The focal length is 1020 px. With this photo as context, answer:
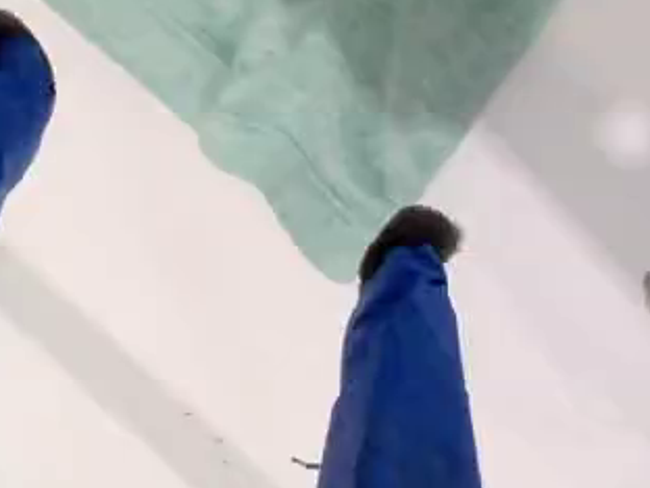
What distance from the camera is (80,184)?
0.948 ft

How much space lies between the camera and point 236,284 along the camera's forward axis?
0.923 ft

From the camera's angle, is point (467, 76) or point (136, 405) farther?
point (136, 405)

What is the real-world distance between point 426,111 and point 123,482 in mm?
192

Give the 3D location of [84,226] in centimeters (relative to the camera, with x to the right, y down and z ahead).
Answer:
(-6.9, -0.5, 29.7)

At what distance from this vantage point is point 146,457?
340 millimetres

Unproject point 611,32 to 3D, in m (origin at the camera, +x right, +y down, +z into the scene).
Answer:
(0.056, -0.041, 0.202)

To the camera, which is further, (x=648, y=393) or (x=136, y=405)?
(x=136, y=405)

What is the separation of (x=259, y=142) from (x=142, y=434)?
5.11 inches

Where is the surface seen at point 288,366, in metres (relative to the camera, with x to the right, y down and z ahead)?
(-0.010, 0.035, 0.289)

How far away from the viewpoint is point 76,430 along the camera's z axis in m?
0.35

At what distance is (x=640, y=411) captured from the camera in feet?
0.79

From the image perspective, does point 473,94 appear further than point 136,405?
No

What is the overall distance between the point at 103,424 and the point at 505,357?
0.15 metres

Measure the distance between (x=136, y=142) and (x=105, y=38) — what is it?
1.10 inches

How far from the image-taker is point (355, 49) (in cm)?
22.8

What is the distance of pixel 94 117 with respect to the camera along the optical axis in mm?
274

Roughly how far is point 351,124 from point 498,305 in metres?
0.06

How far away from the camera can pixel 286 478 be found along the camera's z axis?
0.31 metres

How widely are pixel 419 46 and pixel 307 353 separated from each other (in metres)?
0.10

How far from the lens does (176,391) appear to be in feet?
1.04
